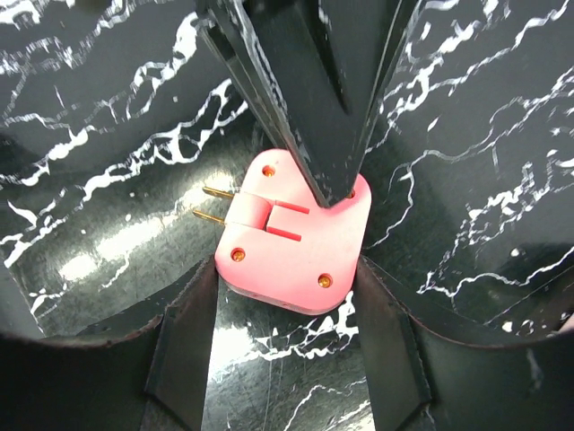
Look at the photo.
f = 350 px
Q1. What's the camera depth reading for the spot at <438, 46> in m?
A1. Approx. 0.248m

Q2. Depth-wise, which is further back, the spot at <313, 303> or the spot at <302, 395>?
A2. The spot at <302, 395>

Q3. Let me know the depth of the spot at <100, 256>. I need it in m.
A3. Approx. 0.226m

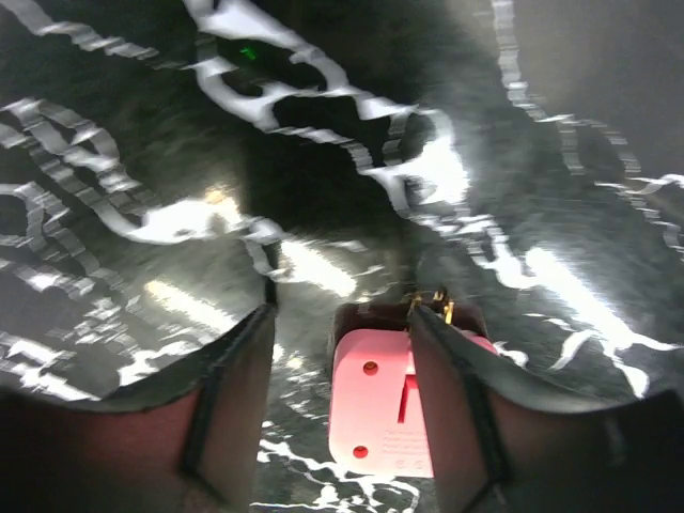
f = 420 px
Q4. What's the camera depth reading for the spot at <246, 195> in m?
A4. Approx. 0.131m

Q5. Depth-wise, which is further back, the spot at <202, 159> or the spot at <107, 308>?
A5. The spot at <107, 308>

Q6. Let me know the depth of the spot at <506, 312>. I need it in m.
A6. Approx. 0.161m

